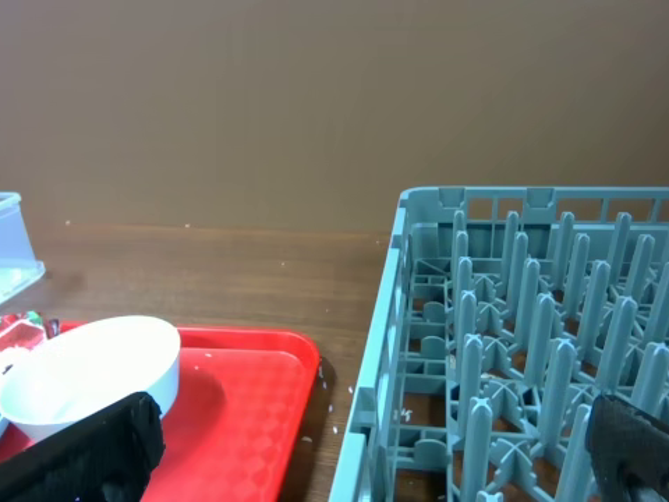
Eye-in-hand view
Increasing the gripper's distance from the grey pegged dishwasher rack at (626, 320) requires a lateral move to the left.
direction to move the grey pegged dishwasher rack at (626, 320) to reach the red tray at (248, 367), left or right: left
